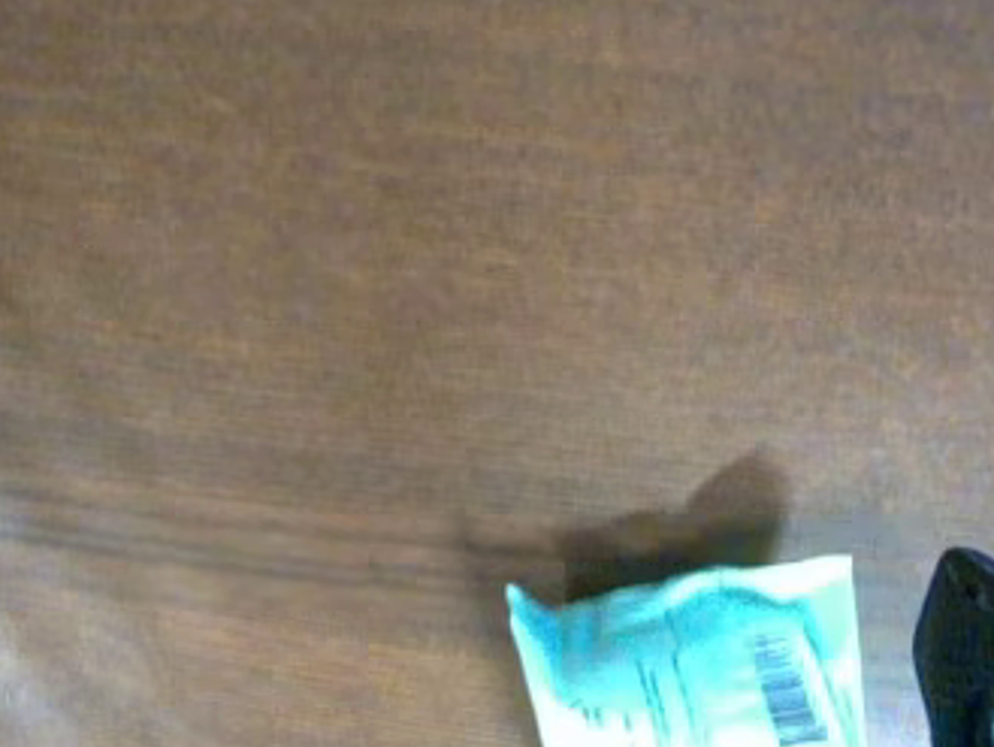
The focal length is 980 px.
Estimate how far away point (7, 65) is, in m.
0.25
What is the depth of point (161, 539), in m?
0.26
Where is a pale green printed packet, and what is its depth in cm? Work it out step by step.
Position in the image: (687, 672)
Edge pixels: (538, 720), (860, 689)
Span in the image = sqrt((860 - 538)^2 + (720 - 689)^2) = 323 px
Actual span: about 7.2 cm
Distance from the camera = focal length * actual span / span in the image = 980 * 7.2 / 323 = 21.8 cm
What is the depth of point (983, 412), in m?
0.23
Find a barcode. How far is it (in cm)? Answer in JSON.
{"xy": [781, 678], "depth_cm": 21.3}
